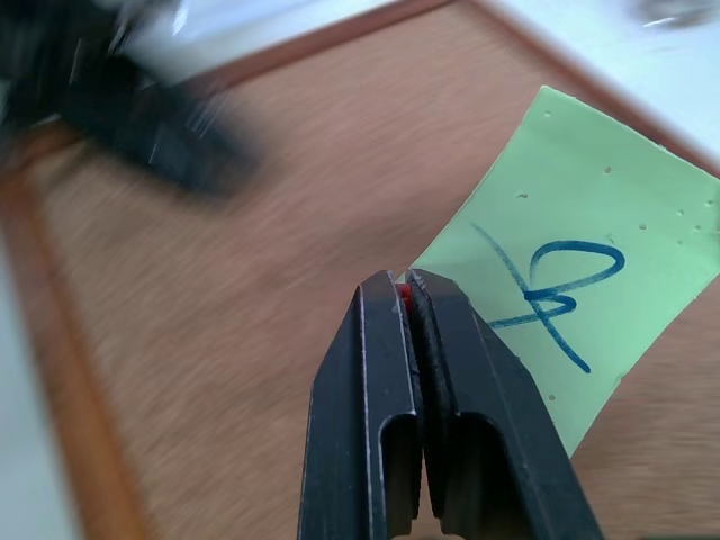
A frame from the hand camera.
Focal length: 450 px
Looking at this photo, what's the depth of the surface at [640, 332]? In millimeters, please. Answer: Its depth is about 105 millimeters.
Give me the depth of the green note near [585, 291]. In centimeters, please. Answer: Somewhere near 10.8 centimeters.
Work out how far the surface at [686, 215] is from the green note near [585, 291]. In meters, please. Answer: Somewhere around 0.034 meters.
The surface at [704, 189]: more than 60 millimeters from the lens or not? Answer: yes
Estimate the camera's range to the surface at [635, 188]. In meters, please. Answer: Close to 0.114 meters.
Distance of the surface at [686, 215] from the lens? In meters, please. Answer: 0.111 meters.
